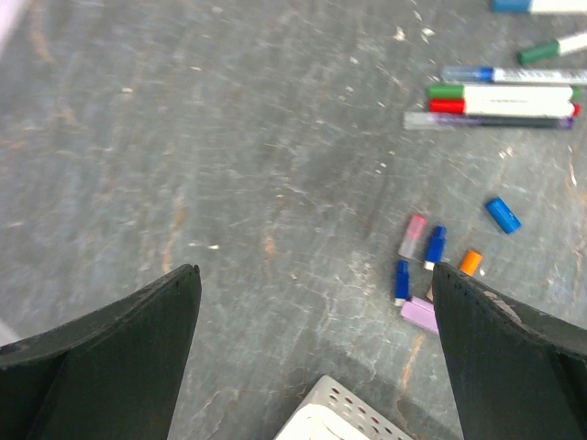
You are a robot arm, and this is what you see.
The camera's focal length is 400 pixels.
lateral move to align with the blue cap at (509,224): 0.165 m right
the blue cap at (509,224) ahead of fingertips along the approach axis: 0.131 m
